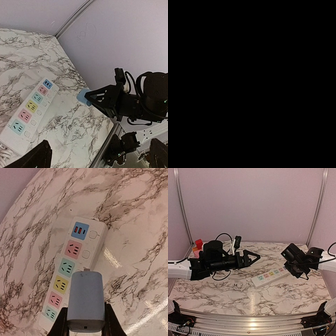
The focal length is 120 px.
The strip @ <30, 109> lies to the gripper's left.
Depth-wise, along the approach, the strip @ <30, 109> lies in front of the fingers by 186mm.
